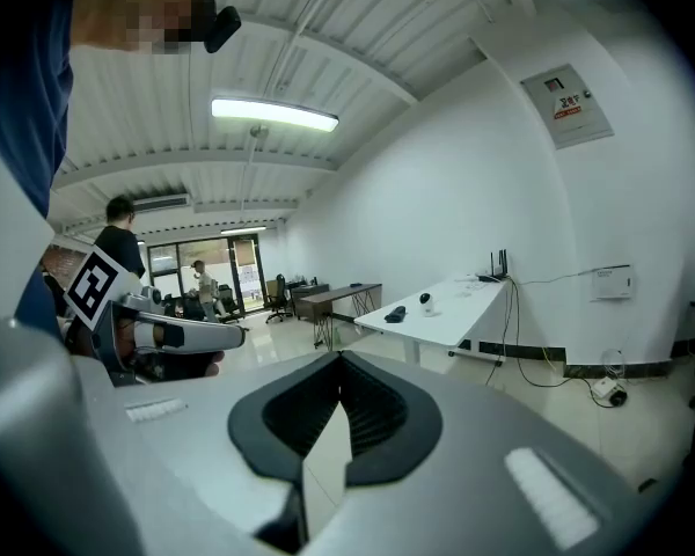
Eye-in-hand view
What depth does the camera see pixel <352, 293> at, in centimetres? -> The camera is 205.6 cm from pixel <352, 293>.
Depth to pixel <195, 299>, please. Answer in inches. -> Looks like 132.3 in.
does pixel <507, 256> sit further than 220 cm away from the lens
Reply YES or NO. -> NO
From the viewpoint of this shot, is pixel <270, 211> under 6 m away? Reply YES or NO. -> YES
